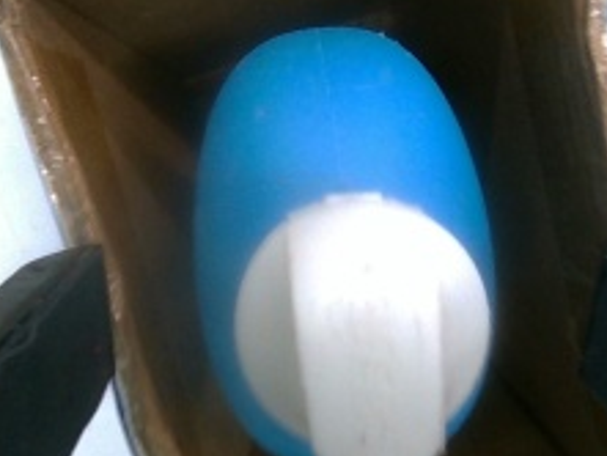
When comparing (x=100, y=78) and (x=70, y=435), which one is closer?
(x=70, y=435)

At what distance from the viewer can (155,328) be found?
122 millimetres

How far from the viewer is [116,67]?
151 millimetres

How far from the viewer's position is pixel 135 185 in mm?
137

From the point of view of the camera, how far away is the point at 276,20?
7.68 inches

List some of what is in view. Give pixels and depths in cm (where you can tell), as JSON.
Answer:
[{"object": "white cap", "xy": [361, 331]}, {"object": "blue bottle", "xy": [344, 237]}, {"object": "open cardboard box", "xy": [122, 155], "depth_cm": 13.5}]

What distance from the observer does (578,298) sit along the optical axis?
0.123 m

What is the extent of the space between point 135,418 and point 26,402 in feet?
0.149

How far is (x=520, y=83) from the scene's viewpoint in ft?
0.431

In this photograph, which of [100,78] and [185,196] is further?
[185,196]

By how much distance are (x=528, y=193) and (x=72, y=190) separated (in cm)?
9.9

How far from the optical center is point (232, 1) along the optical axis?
15.8 centimetres

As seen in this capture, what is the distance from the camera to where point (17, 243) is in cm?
27.3

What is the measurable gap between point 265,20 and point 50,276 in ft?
0.437

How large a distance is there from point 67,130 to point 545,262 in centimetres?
10.7

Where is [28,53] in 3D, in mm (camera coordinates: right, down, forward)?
(-47, -30, 101)

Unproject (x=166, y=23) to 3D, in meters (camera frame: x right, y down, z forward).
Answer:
(-0.037, -0.055, 0.160)

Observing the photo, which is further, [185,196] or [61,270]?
[185,196]
